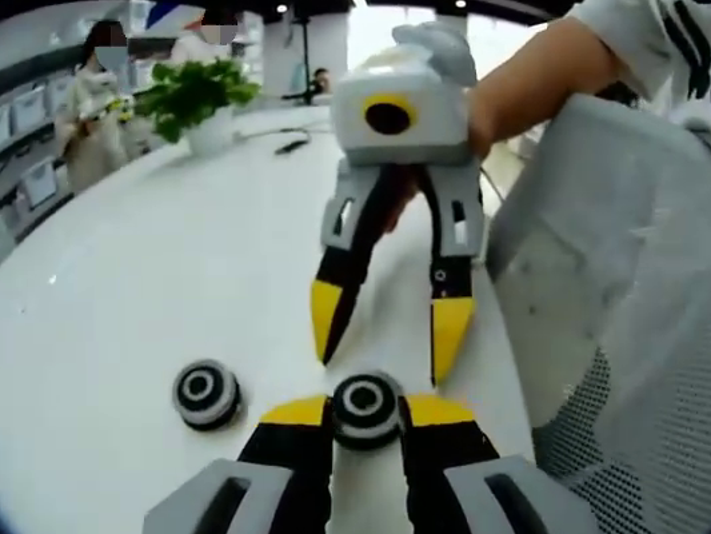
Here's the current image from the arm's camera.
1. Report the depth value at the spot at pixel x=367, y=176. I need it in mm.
174
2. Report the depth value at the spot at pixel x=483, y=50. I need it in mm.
3161
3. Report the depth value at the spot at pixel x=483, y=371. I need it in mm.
157
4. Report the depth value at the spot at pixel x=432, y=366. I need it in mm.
142
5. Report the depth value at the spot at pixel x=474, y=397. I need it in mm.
143
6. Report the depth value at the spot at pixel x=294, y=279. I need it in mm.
235
